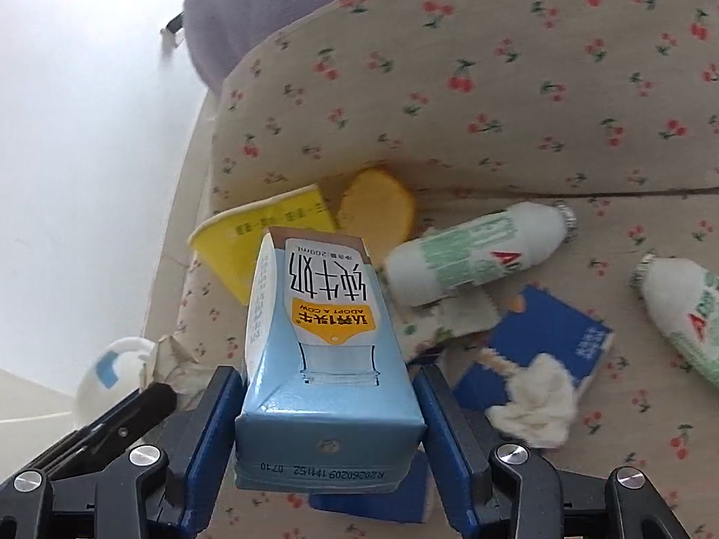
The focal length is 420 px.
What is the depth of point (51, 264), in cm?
65.3
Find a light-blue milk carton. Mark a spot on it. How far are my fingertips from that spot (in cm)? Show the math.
Where the fingertips would meet: at (332, 383), depth ≈ 12.9 cm
Light-blue milk carton: at (331, 418), depth ≈ 9.9 cm
Forward = object depth - fingertip depth = 9.9 - 12.9 = -3.0 cm
Right of the fingertips ≈ 0.0 cm
Down from the fingertips ≈ 0.1 cm
Straight-line distance = √(forward² + right² + down²) = √((-3.0)² + 0.0² + 0.1²) = 3.0 cm
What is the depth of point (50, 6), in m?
0.705
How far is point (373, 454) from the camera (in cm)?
10.3
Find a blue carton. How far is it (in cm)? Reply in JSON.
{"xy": [538, 323], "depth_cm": 19.7}
